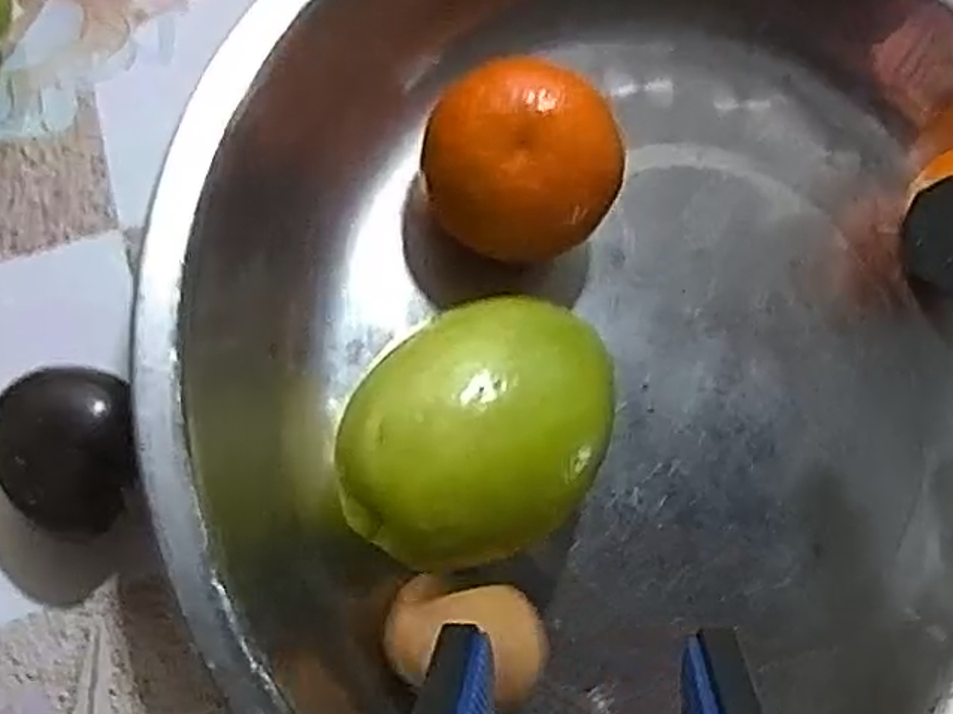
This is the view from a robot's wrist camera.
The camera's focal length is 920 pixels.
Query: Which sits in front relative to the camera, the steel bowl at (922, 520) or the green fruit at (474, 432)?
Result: The green fruit
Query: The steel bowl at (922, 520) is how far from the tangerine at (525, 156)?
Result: 12.8cm
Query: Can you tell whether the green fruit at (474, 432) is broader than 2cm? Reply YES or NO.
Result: YES
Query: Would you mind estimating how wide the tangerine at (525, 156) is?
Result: 3.6cm
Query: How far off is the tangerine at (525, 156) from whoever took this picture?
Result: 15.2cm
